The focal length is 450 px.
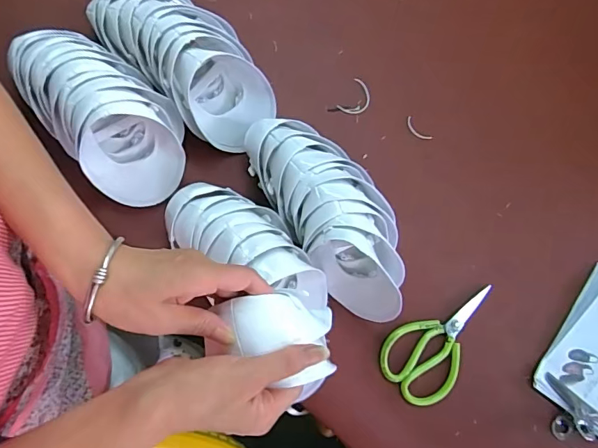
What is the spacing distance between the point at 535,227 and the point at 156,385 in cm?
56.3

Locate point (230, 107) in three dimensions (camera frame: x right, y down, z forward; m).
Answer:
(-0.098, -0.167, 0.640)

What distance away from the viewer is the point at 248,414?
1.119 ft

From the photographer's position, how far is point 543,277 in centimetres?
63.7

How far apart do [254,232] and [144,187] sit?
0.18 meters

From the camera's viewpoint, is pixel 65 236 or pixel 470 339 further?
pixel 470 339

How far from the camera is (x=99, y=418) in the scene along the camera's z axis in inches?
12.76

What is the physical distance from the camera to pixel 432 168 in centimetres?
66.4

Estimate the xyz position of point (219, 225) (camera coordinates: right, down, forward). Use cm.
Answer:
(-9.4, 0.2, 52.9)

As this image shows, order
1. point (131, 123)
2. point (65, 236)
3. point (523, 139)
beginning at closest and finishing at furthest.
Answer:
point (65, 236), point (131, 123), point (523, 139)

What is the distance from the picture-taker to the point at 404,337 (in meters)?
0.61

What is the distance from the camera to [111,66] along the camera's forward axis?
57.5 centimetres

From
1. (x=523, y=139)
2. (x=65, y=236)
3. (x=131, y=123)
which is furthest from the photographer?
(x=523, y=139)

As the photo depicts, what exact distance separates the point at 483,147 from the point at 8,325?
62.3 centimetres

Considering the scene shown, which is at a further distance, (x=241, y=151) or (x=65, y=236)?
(x=241, y=151)

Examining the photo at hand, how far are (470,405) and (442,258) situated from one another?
20.1cm

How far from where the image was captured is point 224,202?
22.03 inches

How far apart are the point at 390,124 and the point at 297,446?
941 mm

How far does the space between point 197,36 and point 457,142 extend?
399 mm

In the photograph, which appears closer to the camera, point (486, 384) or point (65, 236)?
point (65, 236)

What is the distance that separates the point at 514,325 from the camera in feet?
2.05

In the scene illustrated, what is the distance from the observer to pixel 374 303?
0.58 metres

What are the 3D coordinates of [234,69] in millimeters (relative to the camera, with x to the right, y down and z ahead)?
(-90, -214, 620)
